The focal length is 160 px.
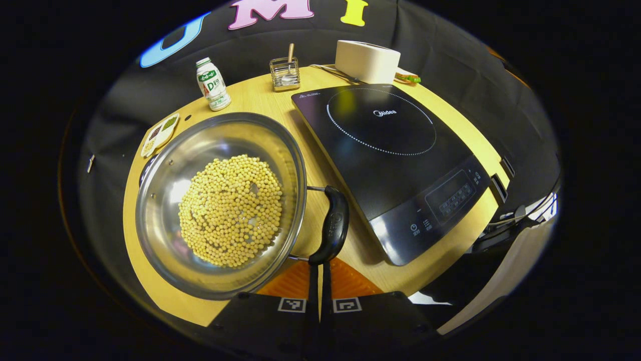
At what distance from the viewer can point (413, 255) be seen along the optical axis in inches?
5.30

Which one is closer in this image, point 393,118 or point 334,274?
point 334,274

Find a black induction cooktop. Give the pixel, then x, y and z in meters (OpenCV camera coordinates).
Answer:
(395, 165), at (0.097, -0.027, 0.187)

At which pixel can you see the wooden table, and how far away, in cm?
[260, 98], 36.0 cm

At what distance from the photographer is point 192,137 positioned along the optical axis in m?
0.194

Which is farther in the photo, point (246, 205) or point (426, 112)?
point (426, 112)

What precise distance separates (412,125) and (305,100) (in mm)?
195

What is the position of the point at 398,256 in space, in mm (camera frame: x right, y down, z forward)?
(81, 85, 136)

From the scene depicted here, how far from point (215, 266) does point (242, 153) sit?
7.74 inches

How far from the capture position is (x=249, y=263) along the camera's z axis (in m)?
0.161

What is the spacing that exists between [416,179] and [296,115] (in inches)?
10.61

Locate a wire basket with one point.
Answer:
(284, 72)

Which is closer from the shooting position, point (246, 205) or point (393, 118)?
point (246, 205)

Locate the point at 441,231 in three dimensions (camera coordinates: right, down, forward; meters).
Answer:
(0.147, 0.066, 0.145)

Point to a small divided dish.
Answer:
(160,134)

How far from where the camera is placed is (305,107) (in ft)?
0.802

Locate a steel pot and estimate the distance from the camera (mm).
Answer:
(220, 203), 198 mm

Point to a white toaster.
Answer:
(367, 61)

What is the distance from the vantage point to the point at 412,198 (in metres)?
0.166

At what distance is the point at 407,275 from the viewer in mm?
160

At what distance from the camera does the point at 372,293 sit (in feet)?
0.226

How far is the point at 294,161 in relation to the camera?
0.169 meters

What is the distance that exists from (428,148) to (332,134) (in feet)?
0.500
